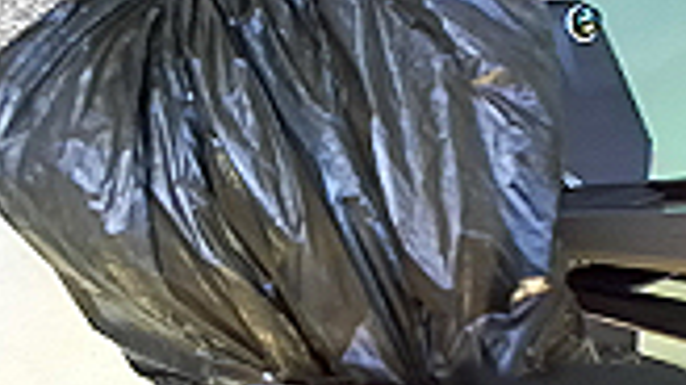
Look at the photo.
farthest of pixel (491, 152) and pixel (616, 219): pixel (616, 219)
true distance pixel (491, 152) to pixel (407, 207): 3.3cm
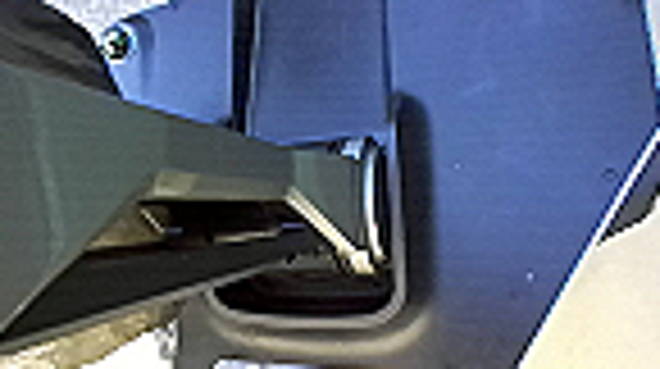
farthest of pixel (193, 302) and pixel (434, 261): pixel (193, 302)
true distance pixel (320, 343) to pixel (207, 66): 35.3cm
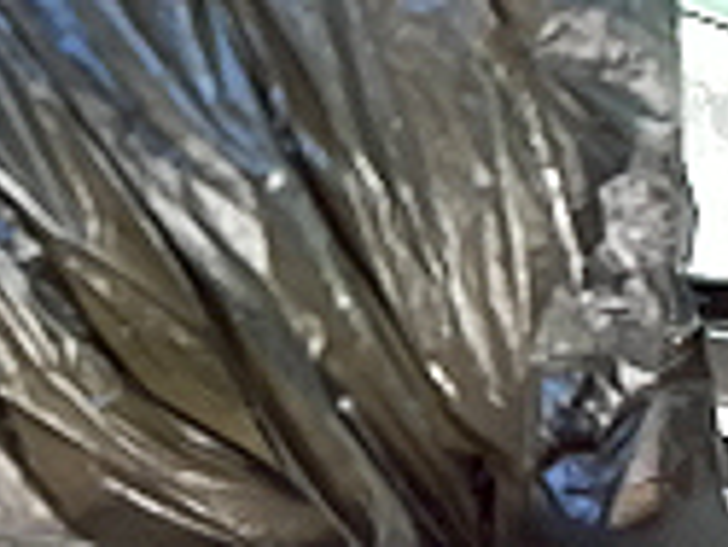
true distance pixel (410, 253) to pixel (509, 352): 3.6cm
